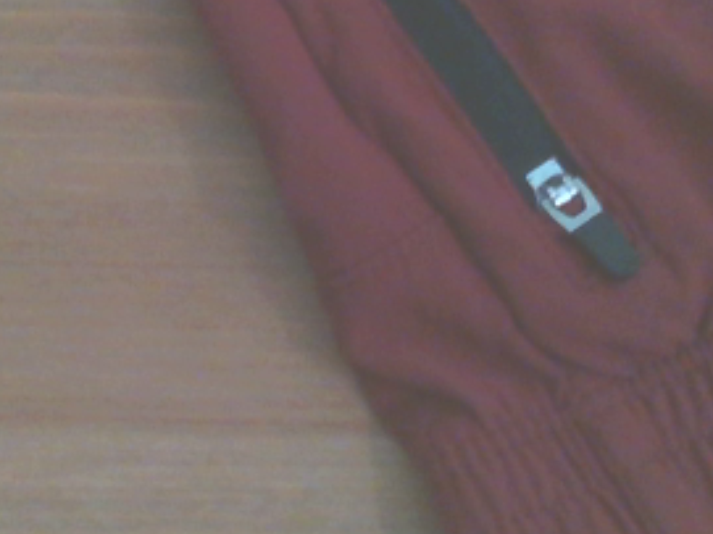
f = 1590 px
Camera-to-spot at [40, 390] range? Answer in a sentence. I'd estimate 23.6 centimetres.
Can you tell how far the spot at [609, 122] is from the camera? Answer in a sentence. It's about 23.2 centimetres away.
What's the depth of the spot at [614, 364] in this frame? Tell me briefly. Somewhere near 22.8 centimetres.
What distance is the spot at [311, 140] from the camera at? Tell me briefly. 23.2 centimetres or so.
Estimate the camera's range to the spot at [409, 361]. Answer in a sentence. It's 23.0 centimetres away.
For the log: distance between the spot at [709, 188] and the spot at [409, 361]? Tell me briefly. 4.9 centimetres or so.
